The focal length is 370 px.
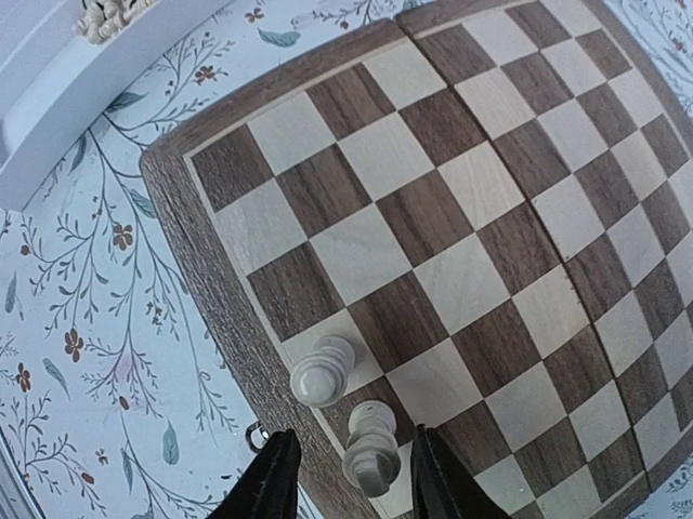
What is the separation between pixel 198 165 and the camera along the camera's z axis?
0.15 metres

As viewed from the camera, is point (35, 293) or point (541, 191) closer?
point (541, 191)

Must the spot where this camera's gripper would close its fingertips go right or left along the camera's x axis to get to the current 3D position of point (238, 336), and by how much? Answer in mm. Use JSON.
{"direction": "left", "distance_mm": 46}

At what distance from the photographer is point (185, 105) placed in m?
0.18

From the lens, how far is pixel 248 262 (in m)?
0.15

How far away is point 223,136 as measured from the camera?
0.15 metres

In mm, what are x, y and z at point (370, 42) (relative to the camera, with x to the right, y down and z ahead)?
(11, -101, 154)

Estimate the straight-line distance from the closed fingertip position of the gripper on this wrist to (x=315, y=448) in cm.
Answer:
5.3

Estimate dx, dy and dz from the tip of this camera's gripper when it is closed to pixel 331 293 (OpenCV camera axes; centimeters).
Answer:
(-0.8, -3.8, 5.0)

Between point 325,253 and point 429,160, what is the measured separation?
0.188 feet

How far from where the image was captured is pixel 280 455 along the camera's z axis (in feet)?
0.26

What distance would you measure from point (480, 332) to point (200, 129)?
0.15 metres

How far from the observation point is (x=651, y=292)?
0.14 metres

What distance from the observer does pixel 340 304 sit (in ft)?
0.47

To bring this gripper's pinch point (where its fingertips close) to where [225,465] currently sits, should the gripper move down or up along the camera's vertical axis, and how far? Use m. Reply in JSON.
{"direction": "down", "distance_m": 0.054}

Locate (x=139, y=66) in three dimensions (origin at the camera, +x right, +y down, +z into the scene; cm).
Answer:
(-12.9, -11.8, 18.3)

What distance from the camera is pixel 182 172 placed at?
0.15 meters

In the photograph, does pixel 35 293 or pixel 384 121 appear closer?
pixel 384 121

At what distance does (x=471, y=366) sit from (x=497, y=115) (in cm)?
10.9

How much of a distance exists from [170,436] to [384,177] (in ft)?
0.55

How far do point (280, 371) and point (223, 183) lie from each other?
0.271 feet

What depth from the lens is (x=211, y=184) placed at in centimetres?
15.1

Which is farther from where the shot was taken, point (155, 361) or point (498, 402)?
point (155, 361)

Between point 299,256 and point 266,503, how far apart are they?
96 mm

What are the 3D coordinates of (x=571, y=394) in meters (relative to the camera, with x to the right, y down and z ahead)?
(0.097, 0.060, 0.132)
